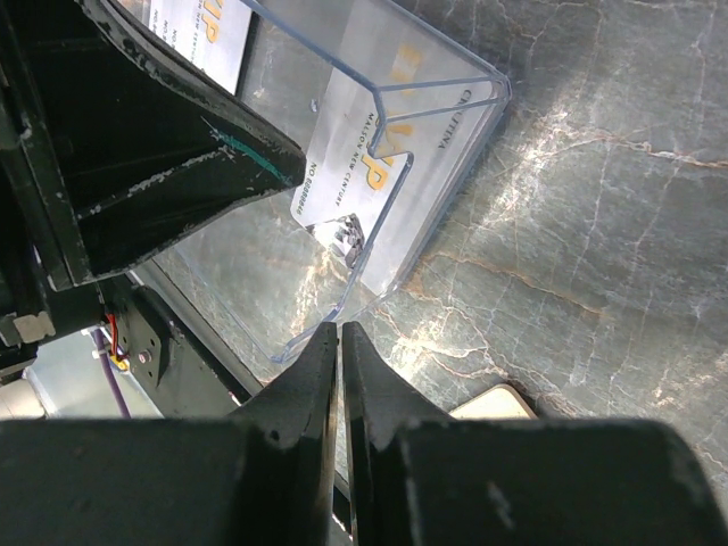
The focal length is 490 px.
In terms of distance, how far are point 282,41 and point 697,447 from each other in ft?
0.65

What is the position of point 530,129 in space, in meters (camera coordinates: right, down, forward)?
(0.048, -0.041, 0.143)

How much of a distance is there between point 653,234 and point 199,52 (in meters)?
0.20

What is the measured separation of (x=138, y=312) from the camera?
0.36 m

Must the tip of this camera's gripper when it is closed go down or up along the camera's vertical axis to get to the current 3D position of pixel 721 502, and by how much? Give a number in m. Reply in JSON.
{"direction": "down", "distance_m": 0.047}

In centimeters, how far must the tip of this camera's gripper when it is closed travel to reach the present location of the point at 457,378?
6.4

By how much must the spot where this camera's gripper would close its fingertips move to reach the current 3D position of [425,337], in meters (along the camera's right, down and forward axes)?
(0.031, 0.008, 0.046)

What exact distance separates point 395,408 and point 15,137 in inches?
3.36

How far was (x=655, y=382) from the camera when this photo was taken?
0.14 m

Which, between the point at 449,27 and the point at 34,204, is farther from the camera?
the point at 449,27

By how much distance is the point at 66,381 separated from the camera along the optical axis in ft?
2.06

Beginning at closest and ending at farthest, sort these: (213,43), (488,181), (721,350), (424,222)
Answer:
(721,350) < (488,181) < (424,222) < (213,43)

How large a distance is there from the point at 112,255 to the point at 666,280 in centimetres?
15.1

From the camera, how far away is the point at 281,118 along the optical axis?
208 mm

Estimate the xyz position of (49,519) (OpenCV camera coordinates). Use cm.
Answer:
(-2.0, 1.5, 2.9)

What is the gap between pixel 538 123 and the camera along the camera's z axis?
141 millimetres

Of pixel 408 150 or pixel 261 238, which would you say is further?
pixel 261 238

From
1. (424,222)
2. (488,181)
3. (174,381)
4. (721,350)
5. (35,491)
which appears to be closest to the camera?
(35,491)

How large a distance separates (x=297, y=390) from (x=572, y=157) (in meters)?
0.10

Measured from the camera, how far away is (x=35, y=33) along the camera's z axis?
0.10m

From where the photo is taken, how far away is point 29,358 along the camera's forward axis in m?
0.34

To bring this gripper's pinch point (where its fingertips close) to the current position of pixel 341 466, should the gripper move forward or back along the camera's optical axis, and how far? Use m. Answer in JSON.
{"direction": "back", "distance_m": 0.025}

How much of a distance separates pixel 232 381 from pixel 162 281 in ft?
0.29

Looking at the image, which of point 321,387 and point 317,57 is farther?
point 317,57

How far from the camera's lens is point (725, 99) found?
0.11m

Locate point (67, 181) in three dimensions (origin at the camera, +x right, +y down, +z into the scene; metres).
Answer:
(-0.074, -0.023, 0.119)

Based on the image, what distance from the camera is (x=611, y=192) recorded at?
135mm
